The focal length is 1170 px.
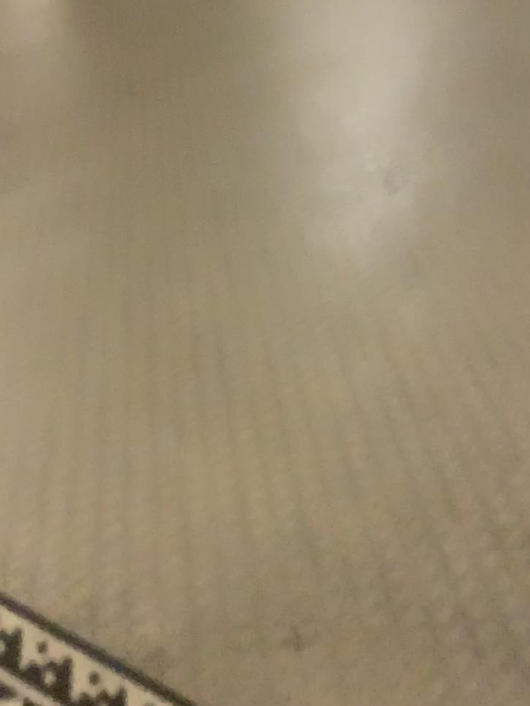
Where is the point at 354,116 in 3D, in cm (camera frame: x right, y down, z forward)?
(34, -89, 437)

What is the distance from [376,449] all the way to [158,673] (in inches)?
28.6

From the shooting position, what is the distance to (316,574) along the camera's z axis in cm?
208

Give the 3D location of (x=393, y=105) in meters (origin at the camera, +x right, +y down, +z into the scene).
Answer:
(0.49, -0.94, 4.45)

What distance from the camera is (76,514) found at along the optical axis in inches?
90.6

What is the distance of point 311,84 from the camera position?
15.7 ft

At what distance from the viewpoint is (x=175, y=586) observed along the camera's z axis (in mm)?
2086

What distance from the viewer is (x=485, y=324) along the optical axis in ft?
9.34

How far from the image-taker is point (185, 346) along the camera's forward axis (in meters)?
2.90

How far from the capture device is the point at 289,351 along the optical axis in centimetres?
282

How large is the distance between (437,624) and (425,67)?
336 centimetres

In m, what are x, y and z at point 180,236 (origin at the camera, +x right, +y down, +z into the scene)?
(-0.26, -0.35, 3.51)

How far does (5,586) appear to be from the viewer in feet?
6.96

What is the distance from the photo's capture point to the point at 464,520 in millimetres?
2176
